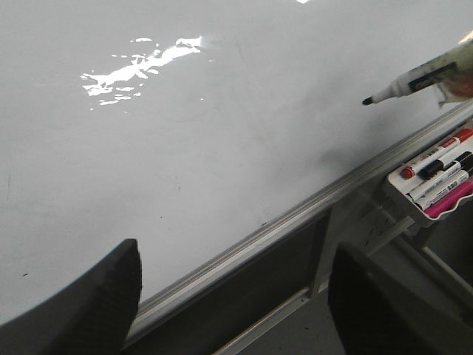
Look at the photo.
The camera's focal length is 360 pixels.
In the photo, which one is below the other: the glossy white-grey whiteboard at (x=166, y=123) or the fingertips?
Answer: the fingertips
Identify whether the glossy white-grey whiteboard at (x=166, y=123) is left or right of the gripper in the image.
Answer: left
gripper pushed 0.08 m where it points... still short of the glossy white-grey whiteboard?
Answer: yes
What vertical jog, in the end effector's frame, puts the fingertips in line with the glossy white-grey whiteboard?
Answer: 0.004 m up
